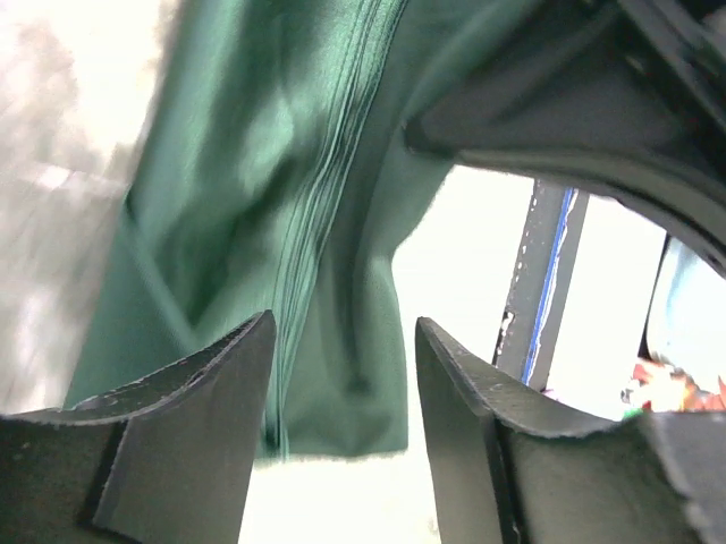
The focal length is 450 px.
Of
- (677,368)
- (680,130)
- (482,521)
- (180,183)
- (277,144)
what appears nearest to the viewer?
(482,521)

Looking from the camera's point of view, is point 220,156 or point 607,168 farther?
point 220,156

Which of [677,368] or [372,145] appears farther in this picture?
[677,368]

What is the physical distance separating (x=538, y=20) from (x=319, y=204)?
10.3 cm

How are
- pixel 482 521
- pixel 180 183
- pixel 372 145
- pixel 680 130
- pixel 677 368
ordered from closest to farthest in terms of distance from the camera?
pixel 482 521 < pixel 680 130 < pixel 180 183 < pixel 372 145 < pixel 677 368

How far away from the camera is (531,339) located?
1.316 feet

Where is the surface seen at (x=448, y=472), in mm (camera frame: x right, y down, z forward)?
(19, 42, 94)

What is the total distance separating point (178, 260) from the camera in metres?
0.150

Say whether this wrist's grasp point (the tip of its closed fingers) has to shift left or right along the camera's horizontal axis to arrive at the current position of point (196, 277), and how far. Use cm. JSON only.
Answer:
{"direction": "left", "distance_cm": 5.3}

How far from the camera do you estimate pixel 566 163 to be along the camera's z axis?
0.137 meters

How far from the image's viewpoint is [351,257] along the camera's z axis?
20.3 cm

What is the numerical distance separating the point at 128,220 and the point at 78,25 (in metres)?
0.055

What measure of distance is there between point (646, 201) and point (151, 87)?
6.14 inches

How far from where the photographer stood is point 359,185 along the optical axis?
197mm

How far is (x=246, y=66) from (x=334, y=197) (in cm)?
6.2

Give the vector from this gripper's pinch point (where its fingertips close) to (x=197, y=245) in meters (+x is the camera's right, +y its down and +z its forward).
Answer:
(-0.051, -0.028, 0.005)

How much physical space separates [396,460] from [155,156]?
0.227 meters

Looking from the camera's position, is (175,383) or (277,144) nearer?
(175,383)

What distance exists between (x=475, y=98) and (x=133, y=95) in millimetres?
114

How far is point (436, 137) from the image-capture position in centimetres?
16.7

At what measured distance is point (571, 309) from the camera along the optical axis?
0.461m

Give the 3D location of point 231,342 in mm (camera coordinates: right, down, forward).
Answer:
(-34, 18, 115)

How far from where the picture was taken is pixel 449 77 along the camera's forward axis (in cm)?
17.0

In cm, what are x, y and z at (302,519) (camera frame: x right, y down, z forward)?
(-3.1, 12.7, 22.8)

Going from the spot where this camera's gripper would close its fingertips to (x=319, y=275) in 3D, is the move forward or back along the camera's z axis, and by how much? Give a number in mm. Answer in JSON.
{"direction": "forward", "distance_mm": 48}

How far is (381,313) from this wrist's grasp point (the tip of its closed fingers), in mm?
62

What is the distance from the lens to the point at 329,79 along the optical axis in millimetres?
173
